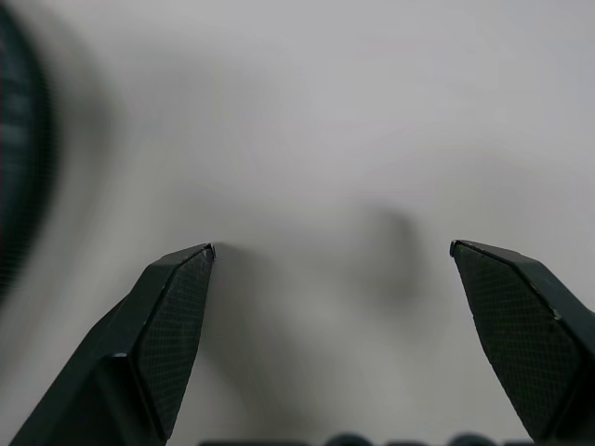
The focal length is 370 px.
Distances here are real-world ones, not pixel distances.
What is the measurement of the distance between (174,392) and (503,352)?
0.068 meters

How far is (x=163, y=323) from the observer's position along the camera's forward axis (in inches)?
2.64

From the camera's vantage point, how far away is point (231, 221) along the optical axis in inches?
4.53

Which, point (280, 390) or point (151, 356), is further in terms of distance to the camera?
point (280, 390)

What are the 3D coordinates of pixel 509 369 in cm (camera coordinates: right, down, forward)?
(4.5, 3.0, 7.5)

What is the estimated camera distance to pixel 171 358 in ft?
0.231

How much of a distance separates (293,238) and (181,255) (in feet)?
0.136

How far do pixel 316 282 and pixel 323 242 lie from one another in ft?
0.045

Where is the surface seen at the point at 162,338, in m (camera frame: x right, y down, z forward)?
(-0.024, 0.021, 0.067)

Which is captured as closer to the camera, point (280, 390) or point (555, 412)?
point (555, 412)

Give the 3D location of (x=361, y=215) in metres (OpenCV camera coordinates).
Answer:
(0.023, -0.003, 0.125)

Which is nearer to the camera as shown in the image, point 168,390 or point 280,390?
point 168,390

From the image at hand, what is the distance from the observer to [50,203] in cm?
10.2

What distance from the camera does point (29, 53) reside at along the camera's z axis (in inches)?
4.34

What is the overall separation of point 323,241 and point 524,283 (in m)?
0.061

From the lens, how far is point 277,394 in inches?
3.96

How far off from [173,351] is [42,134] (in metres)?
0.078

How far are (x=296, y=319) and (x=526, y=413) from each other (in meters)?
0.060

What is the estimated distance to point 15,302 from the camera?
3.62 inches

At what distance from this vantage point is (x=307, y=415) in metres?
0.100

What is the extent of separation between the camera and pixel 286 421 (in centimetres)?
9.9
